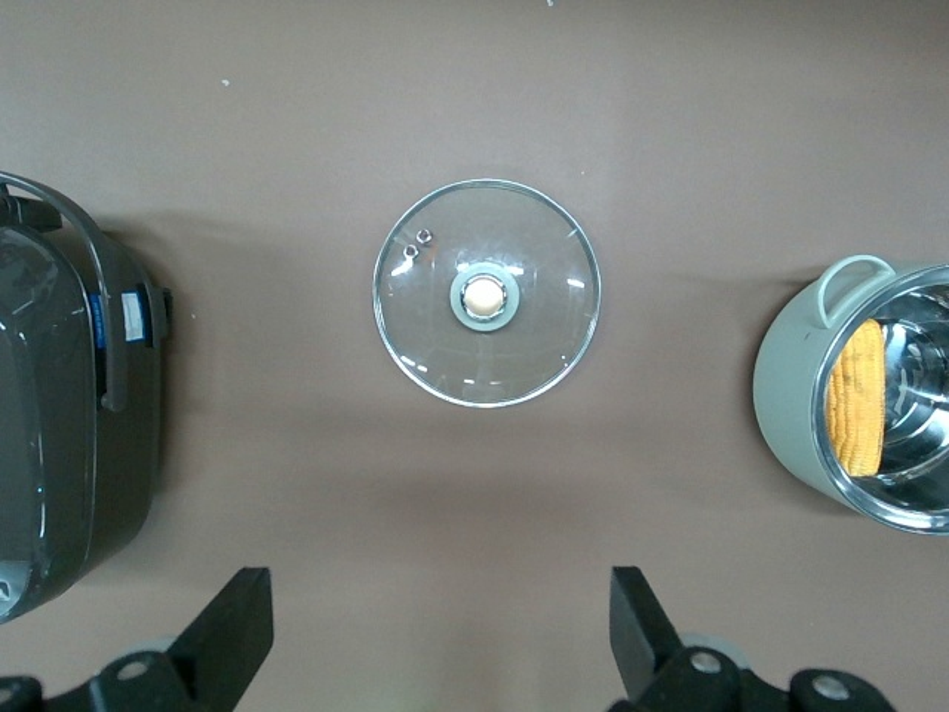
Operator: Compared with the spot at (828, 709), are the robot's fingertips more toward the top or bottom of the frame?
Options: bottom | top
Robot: top
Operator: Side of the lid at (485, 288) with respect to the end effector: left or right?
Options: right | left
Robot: right
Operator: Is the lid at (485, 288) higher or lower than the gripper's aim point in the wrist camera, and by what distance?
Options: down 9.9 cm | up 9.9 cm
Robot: up 9.9 cm
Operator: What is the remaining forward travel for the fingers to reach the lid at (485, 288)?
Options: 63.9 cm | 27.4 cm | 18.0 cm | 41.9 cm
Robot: 41.9 cm
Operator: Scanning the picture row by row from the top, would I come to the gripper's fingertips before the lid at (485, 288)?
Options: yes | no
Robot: no
